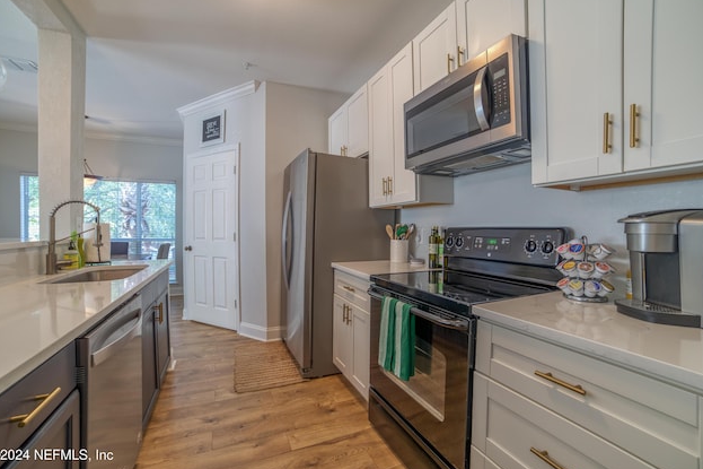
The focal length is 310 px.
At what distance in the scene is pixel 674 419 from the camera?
0.65 meters

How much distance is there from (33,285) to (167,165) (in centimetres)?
454

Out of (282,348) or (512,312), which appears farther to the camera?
(282,348)

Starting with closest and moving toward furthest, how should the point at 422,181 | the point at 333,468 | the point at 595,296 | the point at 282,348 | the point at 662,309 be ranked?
1. the point at 662,309
2. the point at 595,296
3. the point at 333,468
4. the point at 422,181
5. the point at 282,348

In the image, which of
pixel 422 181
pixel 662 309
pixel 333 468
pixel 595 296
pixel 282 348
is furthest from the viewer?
pixel 282 348

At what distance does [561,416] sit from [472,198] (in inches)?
53.4

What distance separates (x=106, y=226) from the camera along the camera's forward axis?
2.32 metres

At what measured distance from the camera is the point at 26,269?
5.58 feet

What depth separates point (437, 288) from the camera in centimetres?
141

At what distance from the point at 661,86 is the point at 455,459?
1.43m

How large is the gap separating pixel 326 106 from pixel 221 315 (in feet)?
9.06

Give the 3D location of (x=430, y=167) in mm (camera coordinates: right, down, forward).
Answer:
(482, -407, 1877)

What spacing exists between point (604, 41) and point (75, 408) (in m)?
2.03

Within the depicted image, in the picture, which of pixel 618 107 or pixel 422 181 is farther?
pixel 422 181

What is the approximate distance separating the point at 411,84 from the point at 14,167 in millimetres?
6042

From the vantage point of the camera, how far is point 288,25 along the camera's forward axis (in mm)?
2361

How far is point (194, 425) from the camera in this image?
1823mm

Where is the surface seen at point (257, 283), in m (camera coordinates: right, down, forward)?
(-1.03, 0.53, 3.35)

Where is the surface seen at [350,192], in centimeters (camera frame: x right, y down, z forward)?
(-1, -34, 249)

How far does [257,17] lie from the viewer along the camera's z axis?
2.27 metres

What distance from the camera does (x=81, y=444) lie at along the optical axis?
92 cm

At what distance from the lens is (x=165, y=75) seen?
3.11m

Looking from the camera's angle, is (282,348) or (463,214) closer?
(463,214)
